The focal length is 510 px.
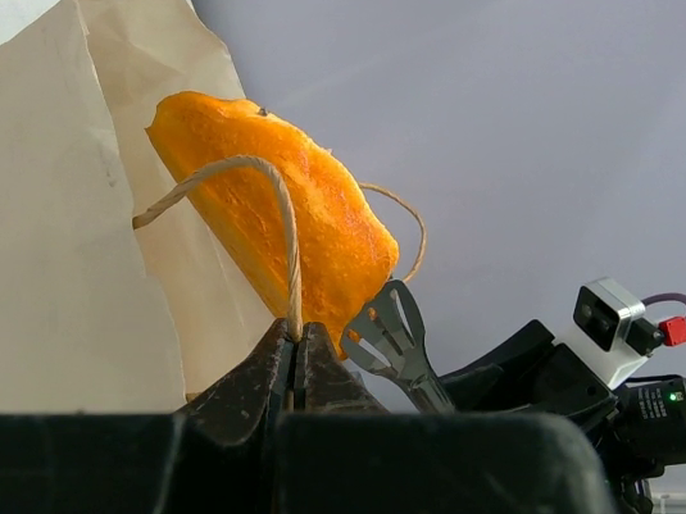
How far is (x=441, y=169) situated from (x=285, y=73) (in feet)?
0.97

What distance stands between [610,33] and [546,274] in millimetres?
327

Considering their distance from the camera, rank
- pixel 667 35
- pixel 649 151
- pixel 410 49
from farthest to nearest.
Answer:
pixel 410 49, pixel 649 151, pixel 667 35

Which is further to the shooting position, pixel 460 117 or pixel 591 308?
pixel 460 117

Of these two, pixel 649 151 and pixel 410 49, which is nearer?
pixel 649 151

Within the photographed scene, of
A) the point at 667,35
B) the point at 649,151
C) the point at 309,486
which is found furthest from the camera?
the point at 649,151

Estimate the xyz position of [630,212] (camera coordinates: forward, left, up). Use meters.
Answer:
(0.696, -0.387, 0.060)

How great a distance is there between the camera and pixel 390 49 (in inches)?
29.34

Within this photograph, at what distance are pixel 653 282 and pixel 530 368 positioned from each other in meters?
0.42

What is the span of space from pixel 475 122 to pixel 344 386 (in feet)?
2.30

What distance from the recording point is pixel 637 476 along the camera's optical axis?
420 mm

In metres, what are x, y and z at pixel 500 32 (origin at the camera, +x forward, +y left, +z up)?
(0.686, -0.209, 0.298)

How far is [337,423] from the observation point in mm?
34

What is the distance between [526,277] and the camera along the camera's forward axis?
0.78 meters

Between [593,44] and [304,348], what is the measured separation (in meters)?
0.69

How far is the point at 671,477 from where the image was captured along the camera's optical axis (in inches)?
31.17

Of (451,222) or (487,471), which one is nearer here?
(487,471)

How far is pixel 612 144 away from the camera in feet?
2.23

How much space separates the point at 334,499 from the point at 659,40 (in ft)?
2.49

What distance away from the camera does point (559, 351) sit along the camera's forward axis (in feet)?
1.30

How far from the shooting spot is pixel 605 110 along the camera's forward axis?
669 mm

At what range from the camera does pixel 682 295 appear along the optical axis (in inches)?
27.78

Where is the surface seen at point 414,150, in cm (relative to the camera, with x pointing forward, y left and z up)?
(77.8, -10.8, 16.1)
